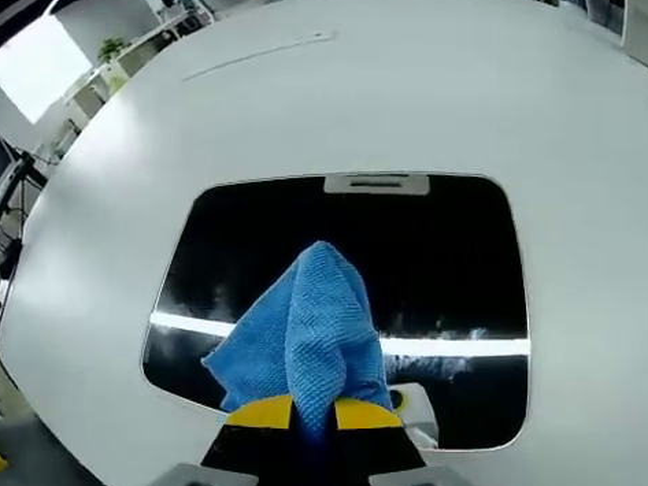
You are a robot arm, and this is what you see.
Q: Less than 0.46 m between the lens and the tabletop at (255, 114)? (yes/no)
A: Yes.
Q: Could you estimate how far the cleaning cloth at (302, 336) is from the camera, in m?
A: 0.107
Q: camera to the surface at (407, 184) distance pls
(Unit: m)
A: 0.183
